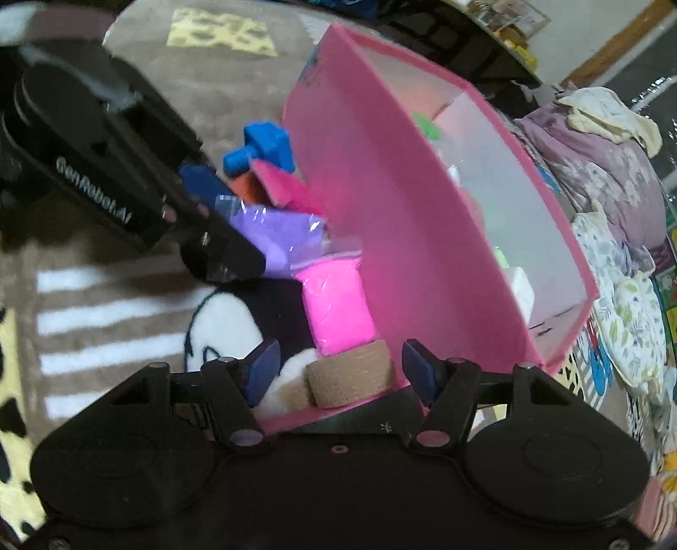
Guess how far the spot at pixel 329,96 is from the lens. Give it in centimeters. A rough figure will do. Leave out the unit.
20
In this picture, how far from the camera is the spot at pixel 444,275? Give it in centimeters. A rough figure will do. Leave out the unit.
15
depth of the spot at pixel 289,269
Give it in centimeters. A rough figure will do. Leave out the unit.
19
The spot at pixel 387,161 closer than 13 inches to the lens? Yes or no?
yes
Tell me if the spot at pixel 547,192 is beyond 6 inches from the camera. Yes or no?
yes
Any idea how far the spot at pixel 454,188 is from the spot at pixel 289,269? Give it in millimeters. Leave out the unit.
105
